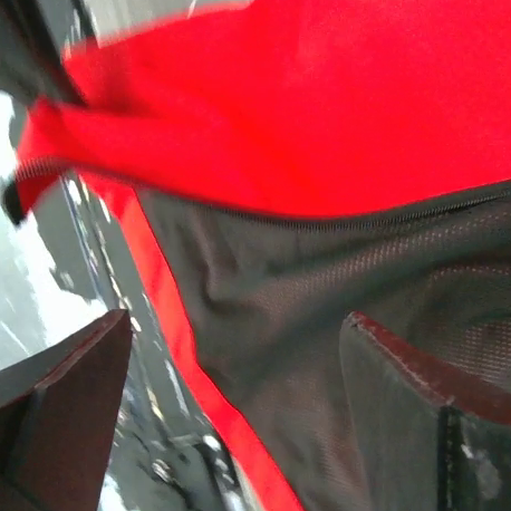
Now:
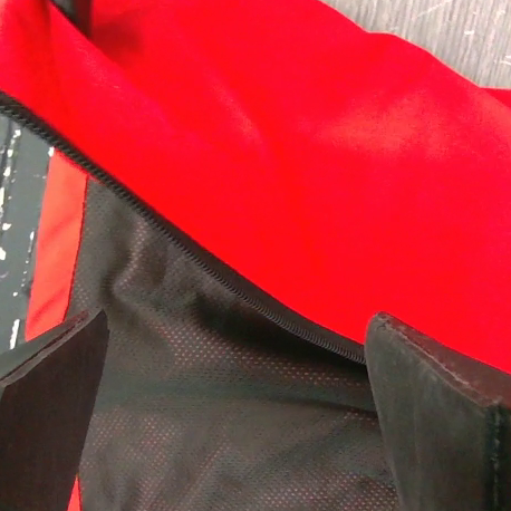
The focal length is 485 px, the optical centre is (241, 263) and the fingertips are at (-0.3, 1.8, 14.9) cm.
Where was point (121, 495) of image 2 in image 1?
[308, 454]
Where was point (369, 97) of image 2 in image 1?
[279, 47]
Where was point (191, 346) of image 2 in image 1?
[276, 297]
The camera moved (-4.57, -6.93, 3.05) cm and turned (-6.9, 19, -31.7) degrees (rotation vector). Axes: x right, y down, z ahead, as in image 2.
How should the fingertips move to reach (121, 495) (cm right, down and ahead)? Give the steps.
Same point in image 1: (308, 454)
Lens distortion: small
Corrected for the turn = (308, 454) rotated by (6.9, -19, 31.7) degrees = (58, 361)
Shift in y = 361 - 495 = -134 px
Pixels from centre = 361 - 263 = 98 px
Depth = (focal length * move down - pixels from centre * move ahead) / shift = (485 * (-6.93) - 98 * 3.05) / (-134) = (-3361.05 - 298.9) / (-134) = -3659.95 / (-134) = 27.3 cm
Right of the camera ≈ -6.9 cm
Down from the camera ≈ 13.2 cm
From the fingertips = (right, down, depth) - fingertips = (-6.9, 13.2, 27.3) - (-0.3, 1.8, 14.9) = (-6.6, 11.4, 12.4) cm
Between the fingers? no
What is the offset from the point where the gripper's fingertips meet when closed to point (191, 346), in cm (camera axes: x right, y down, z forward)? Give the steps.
Same point in image 1: (276, 297)
Lens distortion: small
Corrected for the turn = (276, 297) rotated by (6.9, -19, 31.7) degrees = (113, 210)
Shift in y = 210 - 346 = -136 px
Pixels from centre = 210 - 263 = -53 px
Depth = (focal length * move down - pixels from centre * move ahead) / shift = (485 * (-6.93) - (-53) * 3.05) / (-136) = (-3361.05 - (-161.65)) / (-136) = -3199.4 / (-136) = 23.5 cm
Right of the camera = (x - centre x) * depth / focal length = (191 - 241) * 23.5 / 485 = -2.4 cm
Down from the camera = (y - centre y) * depth / focal length = (346 - 263) * 23.5 / 485 = 4.0 cm
From the fingertips = (right, down, depth) - fingertips = (-2.4, 4.0, 23.5) - (-0.3, 1.8, 14.9) = (-2.1, 2.2, 8.6) cm
Between the fingers? no
